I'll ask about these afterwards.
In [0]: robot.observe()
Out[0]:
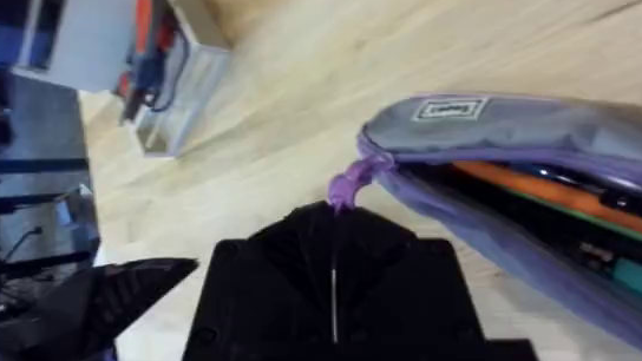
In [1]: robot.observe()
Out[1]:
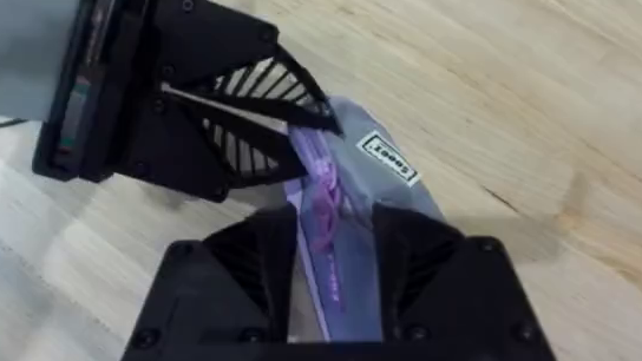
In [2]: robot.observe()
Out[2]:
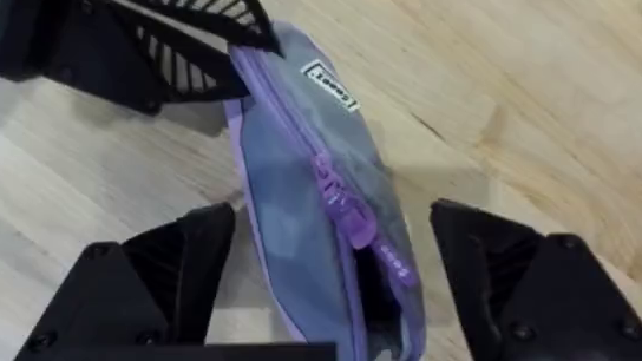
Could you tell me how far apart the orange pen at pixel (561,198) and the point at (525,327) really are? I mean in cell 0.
0.105 meters.
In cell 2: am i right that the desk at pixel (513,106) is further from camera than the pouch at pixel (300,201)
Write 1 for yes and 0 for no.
1
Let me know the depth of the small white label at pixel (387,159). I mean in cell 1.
0.237 meters.
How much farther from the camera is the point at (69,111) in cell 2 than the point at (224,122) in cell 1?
0.090 meters.
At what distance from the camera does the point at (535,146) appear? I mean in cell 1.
0.294 meters.
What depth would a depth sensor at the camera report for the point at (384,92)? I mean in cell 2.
0.310 meters.
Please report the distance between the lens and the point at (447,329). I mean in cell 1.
0.113 meters.
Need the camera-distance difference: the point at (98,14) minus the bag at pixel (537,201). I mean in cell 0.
0.257 meters.
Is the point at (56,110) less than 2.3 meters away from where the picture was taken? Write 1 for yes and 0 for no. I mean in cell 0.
0
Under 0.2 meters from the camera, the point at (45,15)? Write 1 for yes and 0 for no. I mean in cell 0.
0
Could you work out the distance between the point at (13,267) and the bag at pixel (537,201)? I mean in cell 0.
4.278 meters.
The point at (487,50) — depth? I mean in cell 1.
0.307 meters.
